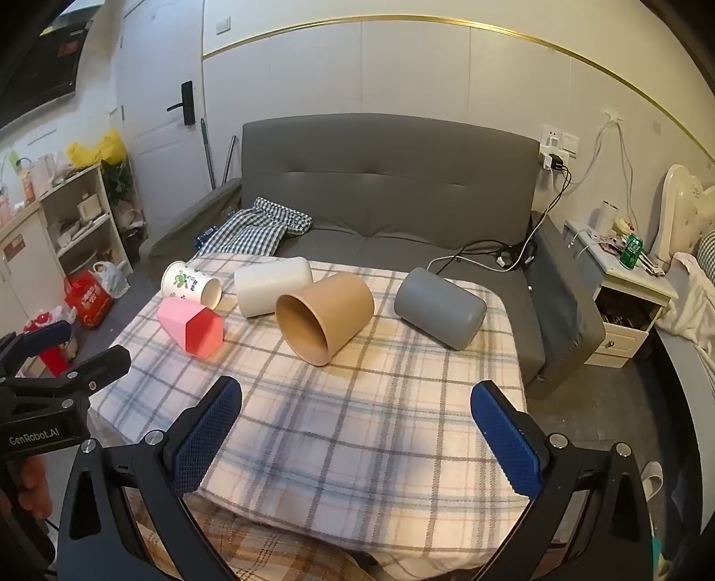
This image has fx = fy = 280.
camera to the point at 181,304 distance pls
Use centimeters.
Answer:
approximately 29.9 centimeters
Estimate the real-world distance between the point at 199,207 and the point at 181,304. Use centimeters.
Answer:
approximately 80.0 centimeters
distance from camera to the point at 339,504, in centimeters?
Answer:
approximately 18.7 centimeters
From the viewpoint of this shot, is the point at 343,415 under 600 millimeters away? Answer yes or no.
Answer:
yes
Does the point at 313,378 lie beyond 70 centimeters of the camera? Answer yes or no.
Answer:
no
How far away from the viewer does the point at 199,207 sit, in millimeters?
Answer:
approximately 899 millimeters
